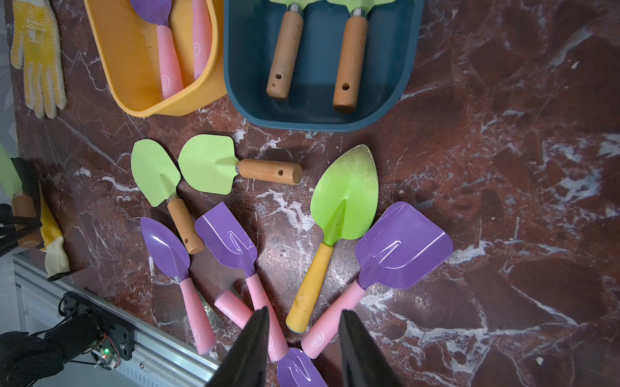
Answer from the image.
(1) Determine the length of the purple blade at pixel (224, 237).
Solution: 4.0 inches
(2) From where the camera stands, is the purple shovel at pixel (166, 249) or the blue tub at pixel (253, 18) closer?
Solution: the blue tub
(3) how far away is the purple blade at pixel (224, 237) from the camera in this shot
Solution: 11.8 inches
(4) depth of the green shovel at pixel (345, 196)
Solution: 9.8 inches
